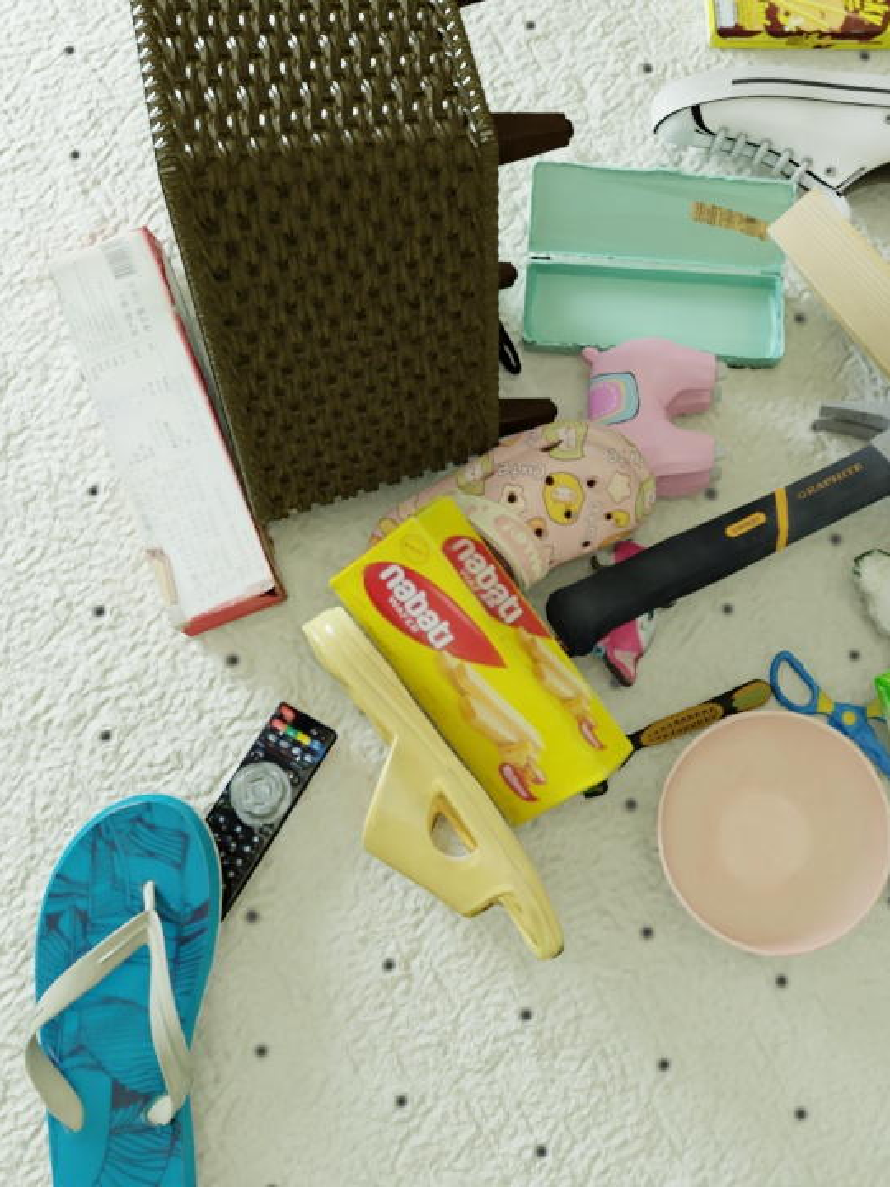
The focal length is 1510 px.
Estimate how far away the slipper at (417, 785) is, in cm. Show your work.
Edge pixels: (303, 624), (553, 956)
Real span parallel to the image plane: about 25.9 cm
Span in pixels = sqrt((553 - 303)^2 + (956 - 624)^2) = 416 px
Distance from the camera = focal length * real span / span in pixels = 1510 * 25.9 / 416 = 94.0 cm
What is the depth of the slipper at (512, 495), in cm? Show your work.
Edge pixels: (369, 547), (606, 426)
Real span parallel to the image plane: about 17.0 cm
Span in pixels = sqrt((606 - 369)^2 + (547 - 426)^2) = 266 px
Distance from the camera = focal length * real span / span in pixels = 1510 * 17.0 / 266 = 96.5 cm
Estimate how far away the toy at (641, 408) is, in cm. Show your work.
Edge pixels: (659, 338), (659, 497)
Real span parallel to the image plane: about 10.8 cm
Span in pixels = 497 - 338 = 159 px
Distance from the camera = focal length * real span / span in pixels = 1510 * 10.8 / 159 = 102.6 cm
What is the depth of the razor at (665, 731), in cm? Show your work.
Edge pixels: (583, 791), (769, 687)
Real span parallel to the image plane: about 14.2 cm
Span in pixels = sqrt((769 - 583)^2 + (791 - 687)^2) = 213 px
Distance from the camera = focal length * real span / span in pixels = 1510 * 14.2 / 213 = 100.7 cm
